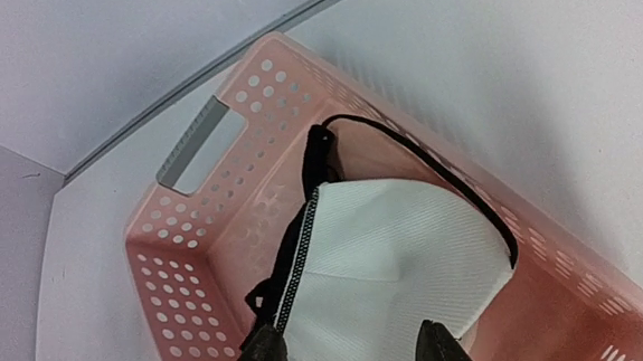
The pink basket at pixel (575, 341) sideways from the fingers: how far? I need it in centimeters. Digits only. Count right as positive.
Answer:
+11.7
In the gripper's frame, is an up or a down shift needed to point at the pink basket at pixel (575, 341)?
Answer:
down
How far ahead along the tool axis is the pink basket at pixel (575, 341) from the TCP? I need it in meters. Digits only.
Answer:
0.037
